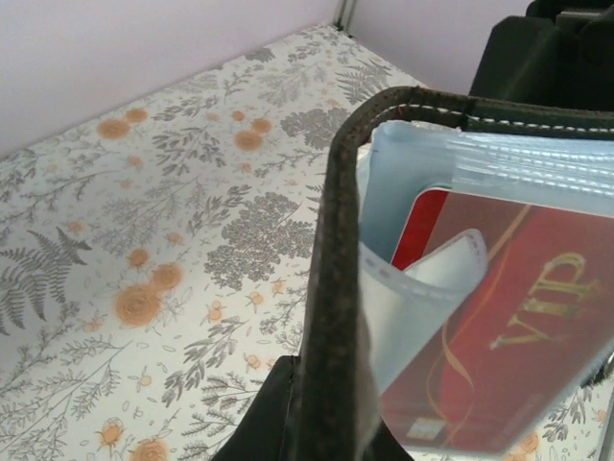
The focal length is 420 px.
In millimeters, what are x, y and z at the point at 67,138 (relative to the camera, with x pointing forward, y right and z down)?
(526, -307, -117)

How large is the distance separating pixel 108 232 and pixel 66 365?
14.8cm

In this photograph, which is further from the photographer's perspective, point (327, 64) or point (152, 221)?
point (327, 64)

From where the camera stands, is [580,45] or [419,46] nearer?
[580,45]

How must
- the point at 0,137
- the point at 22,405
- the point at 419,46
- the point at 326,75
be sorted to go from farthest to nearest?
the point at 419,46
the point at 326,75
the point at 0,137
the point at 22,405

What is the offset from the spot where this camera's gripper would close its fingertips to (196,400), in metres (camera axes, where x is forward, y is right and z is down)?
(0.281, -0.102, 0.120)

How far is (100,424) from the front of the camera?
34.9 cm

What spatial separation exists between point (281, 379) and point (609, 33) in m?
0.15

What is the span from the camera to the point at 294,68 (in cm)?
72.2

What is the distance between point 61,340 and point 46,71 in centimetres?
30.9

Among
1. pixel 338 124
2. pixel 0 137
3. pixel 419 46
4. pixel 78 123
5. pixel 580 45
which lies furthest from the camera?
pixel 419 46

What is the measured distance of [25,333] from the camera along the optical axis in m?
0.38

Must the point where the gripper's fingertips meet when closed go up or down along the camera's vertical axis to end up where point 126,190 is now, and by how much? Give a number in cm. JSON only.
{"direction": "up", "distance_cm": 8.2}

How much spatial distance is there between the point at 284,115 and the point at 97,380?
0.44 m

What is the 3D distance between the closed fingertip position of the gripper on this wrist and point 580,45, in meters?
0.14

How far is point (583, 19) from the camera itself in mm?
144

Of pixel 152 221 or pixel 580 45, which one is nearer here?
pixel 580 45

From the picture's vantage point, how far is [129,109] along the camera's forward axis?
583 millimetres

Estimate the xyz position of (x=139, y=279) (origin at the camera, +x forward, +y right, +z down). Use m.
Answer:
(0.434, -0.176, 0.052)

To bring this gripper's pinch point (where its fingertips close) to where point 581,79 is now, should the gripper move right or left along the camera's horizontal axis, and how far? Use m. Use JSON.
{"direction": "right", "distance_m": 0.097}

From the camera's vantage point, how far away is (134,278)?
434 mm

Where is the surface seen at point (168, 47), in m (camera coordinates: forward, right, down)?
(0.590, -0.199, -0.262)

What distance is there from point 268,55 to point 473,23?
0.37m

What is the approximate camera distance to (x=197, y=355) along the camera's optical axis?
15.71 inches

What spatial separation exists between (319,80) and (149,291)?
47.0 cm

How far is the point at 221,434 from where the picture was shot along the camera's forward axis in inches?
14.30

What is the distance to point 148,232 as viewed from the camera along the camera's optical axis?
1.540ft
